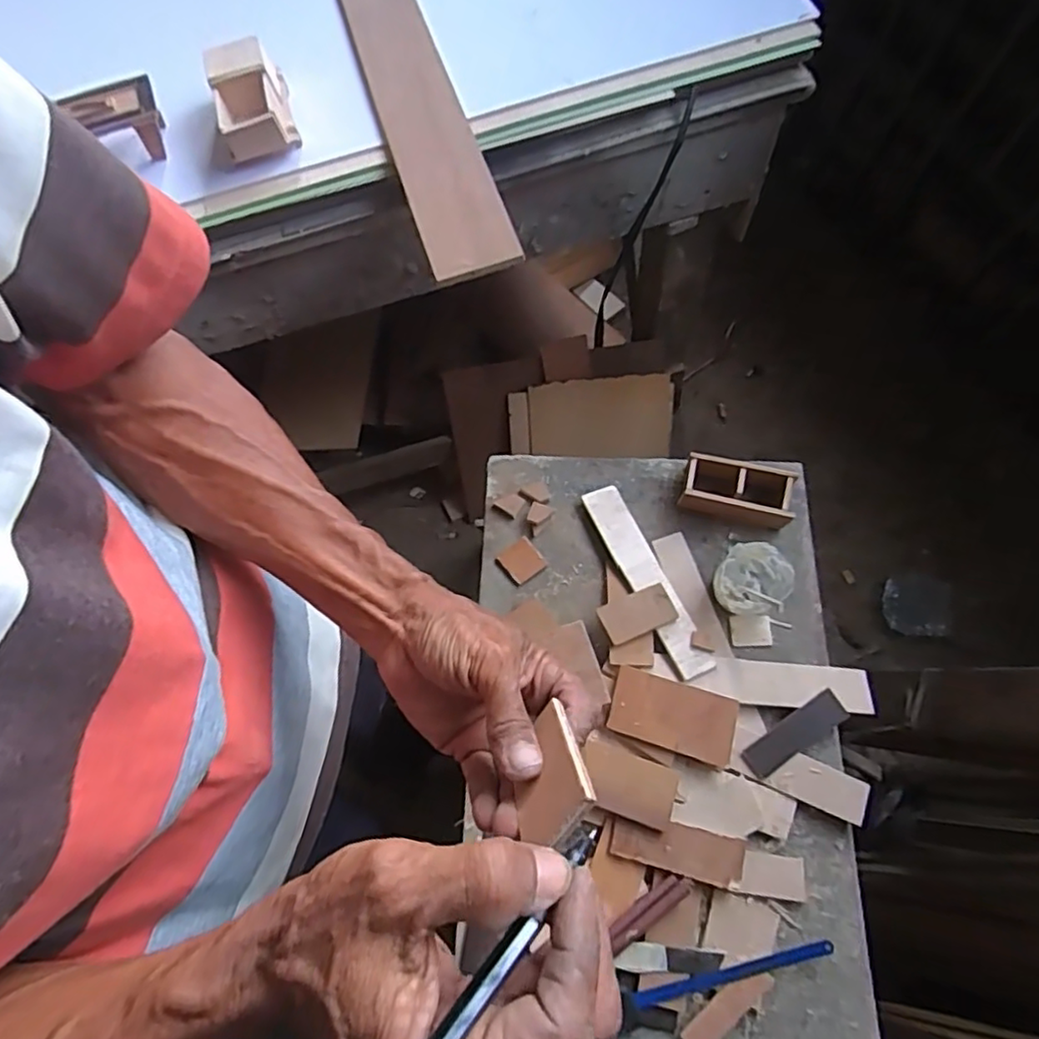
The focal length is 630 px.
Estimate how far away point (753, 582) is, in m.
0.590
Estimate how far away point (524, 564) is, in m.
0.663
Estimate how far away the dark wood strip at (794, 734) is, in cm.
59.0
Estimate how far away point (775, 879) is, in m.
0.553
